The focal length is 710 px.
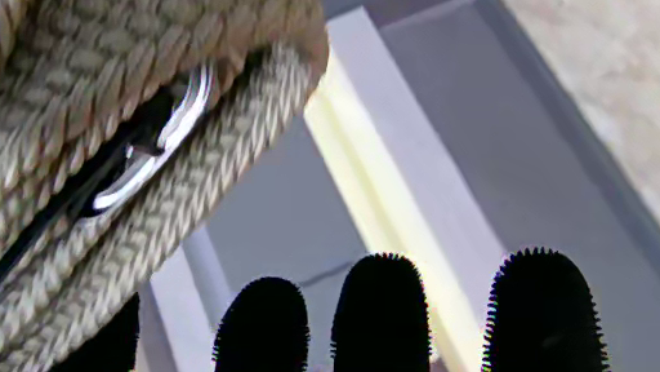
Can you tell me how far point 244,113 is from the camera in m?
0.118

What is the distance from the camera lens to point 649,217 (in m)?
0.444

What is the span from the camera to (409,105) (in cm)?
47.3

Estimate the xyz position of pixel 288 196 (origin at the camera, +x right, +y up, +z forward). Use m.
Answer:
(-0.028, -0.007, 0.449)

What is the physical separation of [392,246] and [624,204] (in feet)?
0.440

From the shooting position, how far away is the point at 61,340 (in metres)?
0.127

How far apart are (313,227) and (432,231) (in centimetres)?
7.0

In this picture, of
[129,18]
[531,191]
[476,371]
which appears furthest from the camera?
[531,191]

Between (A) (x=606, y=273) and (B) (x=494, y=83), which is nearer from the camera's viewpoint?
(A) (x=606, y=273)

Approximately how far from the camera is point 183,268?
0.433 metres

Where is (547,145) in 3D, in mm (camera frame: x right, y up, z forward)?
(128, 26, 463)

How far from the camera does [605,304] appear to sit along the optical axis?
1.403 feet

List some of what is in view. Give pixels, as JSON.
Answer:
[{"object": "metal buckle", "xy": [183, 116]}]

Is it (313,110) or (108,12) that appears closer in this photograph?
(108,12)

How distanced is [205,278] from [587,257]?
8.63 inches

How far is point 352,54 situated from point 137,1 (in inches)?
15.86

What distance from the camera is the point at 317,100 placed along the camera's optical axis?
0.475m

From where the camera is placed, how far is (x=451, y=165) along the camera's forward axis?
45.7cm
